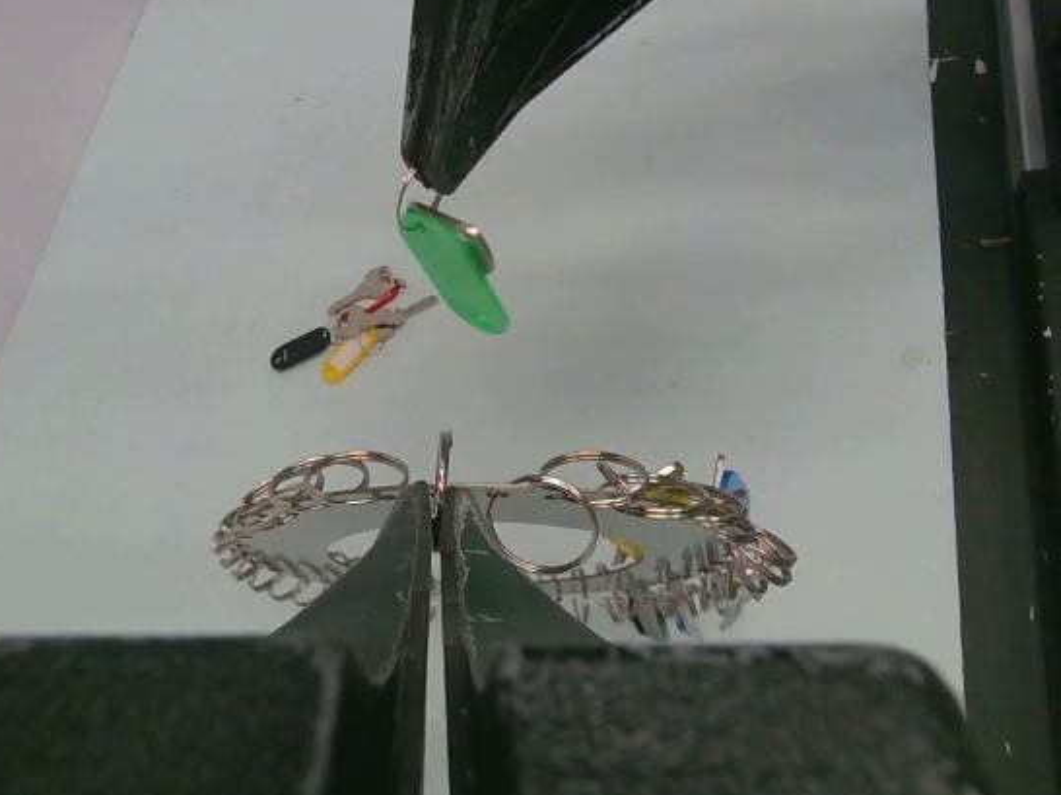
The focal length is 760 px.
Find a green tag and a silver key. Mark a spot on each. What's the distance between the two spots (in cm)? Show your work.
Green tag: at (449, 247), depth ≈ 19.4 cm
Silver key: at (376, 282), depth ≈ 53.3 cm
Difference across the image ≈ 6.9 cm
Depth difference = 53.3 − 19.4 = 33.9 cm
Total distance = √(difference across the image² + depth difference²) = √(6.9² + 33.9²) = 34.6 cm
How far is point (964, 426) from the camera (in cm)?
37.8
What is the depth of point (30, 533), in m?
0.559
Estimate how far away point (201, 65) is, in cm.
71.4
